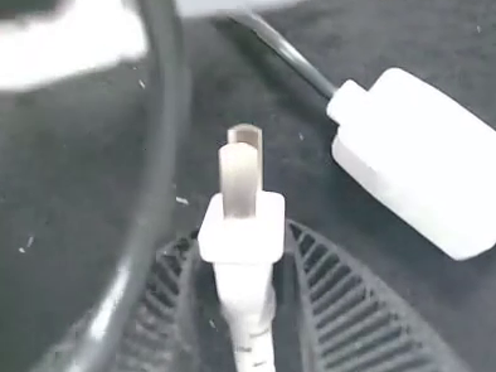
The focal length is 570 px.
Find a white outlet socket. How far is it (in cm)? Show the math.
Location: (436, 164)
Edges: (386, 207), (460, 105)
Size in pixels = sqrt((460 - 386)^2 + (207 - 105)^2) = 126 px
Physical size: about 3.3 cm
Distance = focal length * physical size / size in pixels = 570 * 3.3 / 126 = 14.9 cm
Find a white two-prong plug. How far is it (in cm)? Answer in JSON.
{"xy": [237, 233], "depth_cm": 10.8}
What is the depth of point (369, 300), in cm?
9.9
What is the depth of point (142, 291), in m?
0.099
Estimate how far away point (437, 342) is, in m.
0.090
